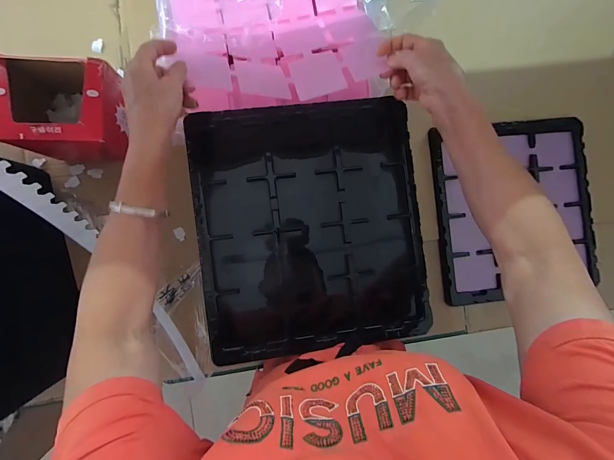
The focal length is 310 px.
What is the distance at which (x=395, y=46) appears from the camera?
16.55 inches

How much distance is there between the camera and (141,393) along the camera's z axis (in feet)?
0.857

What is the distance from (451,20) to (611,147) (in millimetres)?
617

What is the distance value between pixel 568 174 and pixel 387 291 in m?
0.519

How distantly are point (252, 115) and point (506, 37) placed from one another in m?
0.877

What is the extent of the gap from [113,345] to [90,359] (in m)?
0.021

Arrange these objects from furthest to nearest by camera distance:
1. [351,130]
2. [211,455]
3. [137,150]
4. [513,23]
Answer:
[513,23], [351,130], [137,150], [211,455]

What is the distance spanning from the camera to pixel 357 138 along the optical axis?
0.481 meters

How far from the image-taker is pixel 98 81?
1.481 ft

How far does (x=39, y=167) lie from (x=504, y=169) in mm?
758

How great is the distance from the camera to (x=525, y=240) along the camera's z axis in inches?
13.16

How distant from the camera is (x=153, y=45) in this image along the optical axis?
1.166 feet

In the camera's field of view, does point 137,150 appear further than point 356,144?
No

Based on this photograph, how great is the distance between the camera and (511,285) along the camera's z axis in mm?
338

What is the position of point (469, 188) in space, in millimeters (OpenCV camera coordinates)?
(204, -52, 383)

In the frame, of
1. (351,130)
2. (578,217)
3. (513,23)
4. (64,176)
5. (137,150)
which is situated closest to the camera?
(137,150)

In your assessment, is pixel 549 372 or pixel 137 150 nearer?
pixel 549 372

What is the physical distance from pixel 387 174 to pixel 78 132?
18.58 inches

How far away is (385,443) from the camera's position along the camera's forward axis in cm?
22.9

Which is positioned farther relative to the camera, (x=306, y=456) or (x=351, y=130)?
(x=351, y=130)

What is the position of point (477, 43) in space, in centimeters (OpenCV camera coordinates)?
(53.8, -58.6, 96.2)

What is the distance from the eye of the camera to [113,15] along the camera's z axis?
23.13 inches

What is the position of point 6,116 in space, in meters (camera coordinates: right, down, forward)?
(-0.425, -0.161, 0.432)
